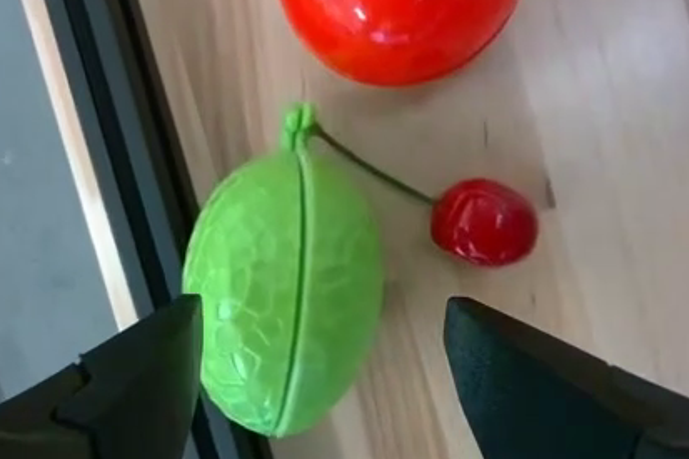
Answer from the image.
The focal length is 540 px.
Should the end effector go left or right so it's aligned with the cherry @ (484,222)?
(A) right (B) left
(A)
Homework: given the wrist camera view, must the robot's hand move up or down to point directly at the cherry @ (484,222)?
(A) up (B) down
(A)
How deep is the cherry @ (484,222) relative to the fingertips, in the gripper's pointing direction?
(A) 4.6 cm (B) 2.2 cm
(B)
